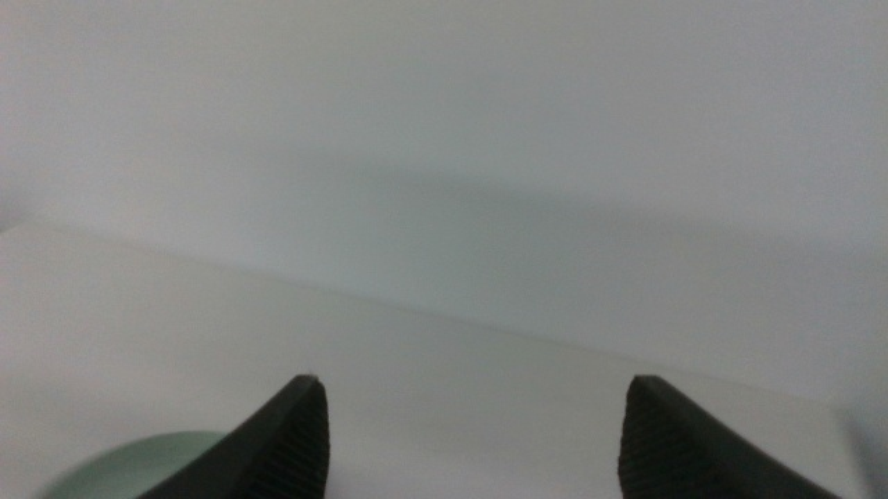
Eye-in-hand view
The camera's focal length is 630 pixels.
Question: How far would the fingers have to move in a straight line to touch the green bowl seen at (139,469)? A rough figure will do. Tell me briefly.
Answer: 44 cm from the fingertips.

